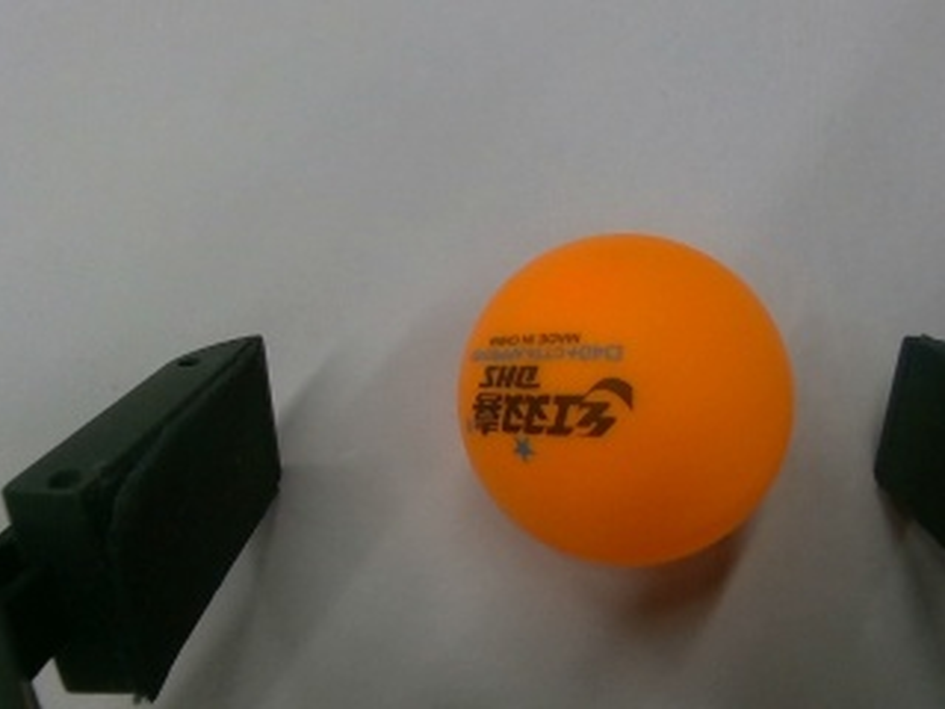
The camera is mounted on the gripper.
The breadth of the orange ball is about 36 mm.
